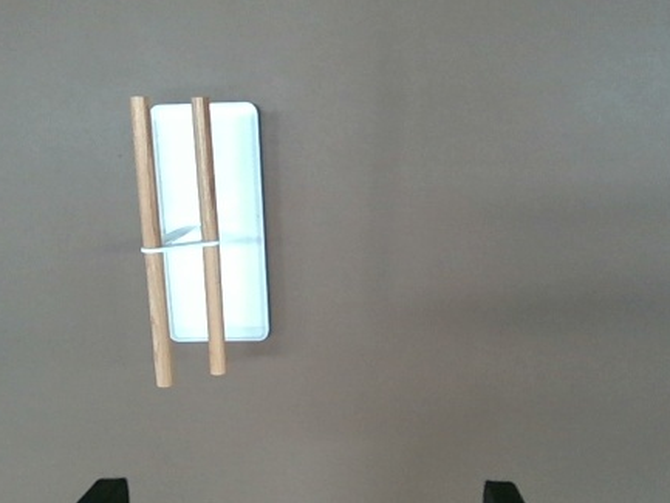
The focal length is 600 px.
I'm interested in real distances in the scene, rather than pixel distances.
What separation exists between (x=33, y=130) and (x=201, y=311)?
0.248m

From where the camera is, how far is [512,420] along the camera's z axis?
2.092 feet

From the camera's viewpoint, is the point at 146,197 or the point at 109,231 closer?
the point at 146,197

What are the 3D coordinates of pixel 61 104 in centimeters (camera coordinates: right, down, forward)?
(-27.3, -14.6, 61.0)

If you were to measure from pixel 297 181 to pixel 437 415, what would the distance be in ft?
0.952

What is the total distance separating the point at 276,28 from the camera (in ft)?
1.934

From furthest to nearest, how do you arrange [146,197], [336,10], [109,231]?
1. [109,231]
2. [336,10]
3. [146,197]

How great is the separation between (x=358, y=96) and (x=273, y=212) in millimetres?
142

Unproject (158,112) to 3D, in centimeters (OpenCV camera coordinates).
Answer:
(-17.3, -13.6, 60.1)

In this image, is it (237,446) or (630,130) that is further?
(237,446)

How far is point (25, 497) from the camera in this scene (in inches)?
26.72

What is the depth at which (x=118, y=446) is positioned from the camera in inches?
26.13

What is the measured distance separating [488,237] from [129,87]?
388 mm

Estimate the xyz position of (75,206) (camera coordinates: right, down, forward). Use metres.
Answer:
(-0.268, -0.046, 0.625)

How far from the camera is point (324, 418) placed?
647 millimetres

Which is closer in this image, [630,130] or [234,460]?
[630,130]

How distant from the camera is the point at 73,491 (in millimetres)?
675

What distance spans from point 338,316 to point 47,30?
1.321 ft

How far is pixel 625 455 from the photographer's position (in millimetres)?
638

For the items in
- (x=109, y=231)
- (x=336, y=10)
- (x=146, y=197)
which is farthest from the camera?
(x=109, y=231)

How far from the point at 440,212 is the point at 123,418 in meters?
0.412

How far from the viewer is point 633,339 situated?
618 mm

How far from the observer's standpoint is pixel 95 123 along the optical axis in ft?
2.004
